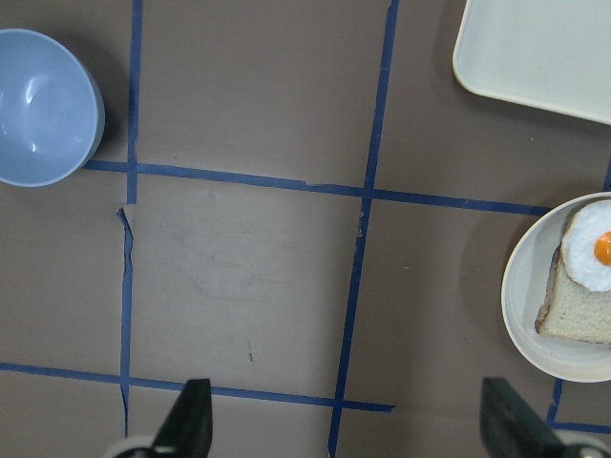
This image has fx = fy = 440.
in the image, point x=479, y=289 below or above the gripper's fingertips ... above
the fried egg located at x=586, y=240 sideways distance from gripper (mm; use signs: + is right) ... +259
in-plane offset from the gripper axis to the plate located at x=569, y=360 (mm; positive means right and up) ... +268, -115
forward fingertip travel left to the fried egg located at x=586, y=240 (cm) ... 27.2
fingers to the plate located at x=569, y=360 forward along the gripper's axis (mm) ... 302
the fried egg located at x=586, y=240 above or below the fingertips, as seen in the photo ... above
